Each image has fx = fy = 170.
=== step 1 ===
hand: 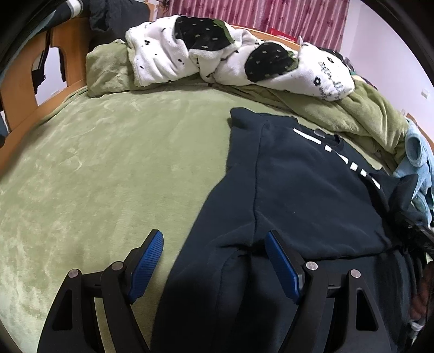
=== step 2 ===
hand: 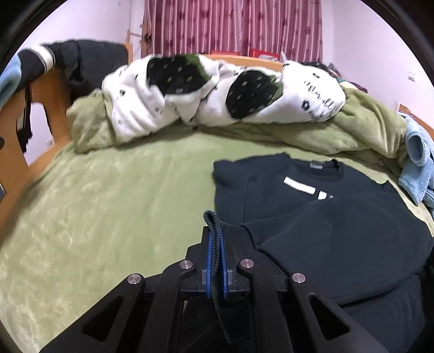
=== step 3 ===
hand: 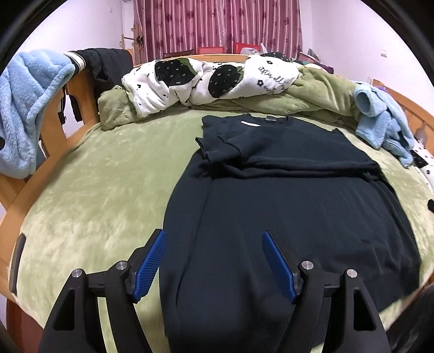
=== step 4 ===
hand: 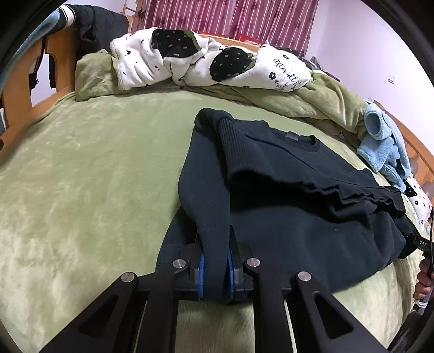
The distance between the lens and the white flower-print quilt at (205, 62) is 43.3 centimetres.
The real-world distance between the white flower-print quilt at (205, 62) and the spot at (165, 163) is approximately 43.2 centimetres.
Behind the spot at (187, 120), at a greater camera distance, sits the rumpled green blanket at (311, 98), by 13.7 centimetres.
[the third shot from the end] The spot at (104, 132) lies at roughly 37.5 centimetres from the camera.
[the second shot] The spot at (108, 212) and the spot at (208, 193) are 17.1 centimetres apart.
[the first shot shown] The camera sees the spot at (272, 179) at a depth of 18.4 centimetres.
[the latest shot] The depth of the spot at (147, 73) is 39.4 centimetres.
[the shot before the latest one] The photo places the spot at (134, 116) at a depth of 57.6 centimetres.
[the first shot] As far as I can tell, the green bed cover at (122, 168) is 19.5 centimetres from the camera.
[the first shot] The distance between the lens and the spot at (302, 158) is 22.1 centimetres.
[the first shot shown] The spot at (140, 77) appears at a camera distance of 32.9 centimetres.
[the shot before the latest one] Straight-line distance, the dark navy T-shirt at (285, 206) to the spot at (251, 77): 50.3 centimetres.
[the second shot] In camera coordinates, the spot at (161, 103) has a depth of 34.8 centimetres.
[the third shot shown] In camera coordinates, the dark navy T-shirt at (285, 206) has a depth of 25.3 centimetres.
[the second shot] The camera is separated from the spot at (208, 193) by 27.3 centimetres.
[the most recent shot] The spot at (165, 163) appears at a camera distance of 22.6 centimetres.
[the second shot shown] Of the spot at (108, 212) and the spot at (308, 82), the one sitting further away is the spot at (308, 82).
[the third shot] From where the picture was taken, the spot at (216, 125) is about 44.1 centimetres away.
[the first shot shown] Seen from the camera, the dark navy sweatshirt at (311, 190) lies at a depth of 20.1 centimetres.
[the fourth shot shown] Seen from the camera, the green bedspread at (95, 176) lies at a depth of 18.2 centimetres.
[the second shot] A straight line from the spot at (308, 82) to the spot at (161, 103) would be 37.4 centimetres long.
